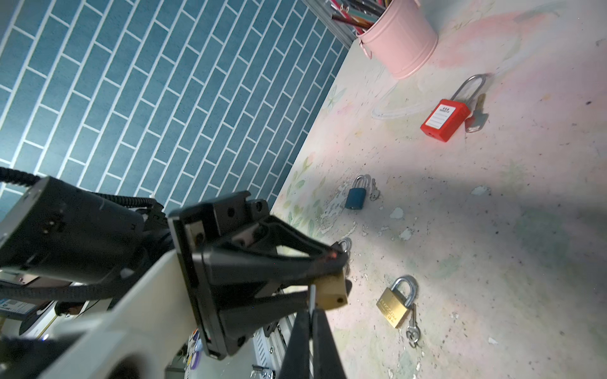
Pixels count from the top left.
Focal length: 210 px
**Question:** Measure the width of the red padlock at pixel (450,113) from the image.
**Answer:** Roughly 0.031 m

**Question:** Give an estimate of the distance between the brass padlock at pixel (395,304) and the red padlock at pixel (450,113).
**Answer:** Roughly 0.239 m

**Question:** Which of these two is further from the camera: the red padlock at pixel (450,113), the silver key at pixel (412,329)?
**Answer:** The red padlock

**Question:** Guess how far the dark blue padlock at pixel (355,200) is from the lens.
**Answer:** Roughly 0.380 m

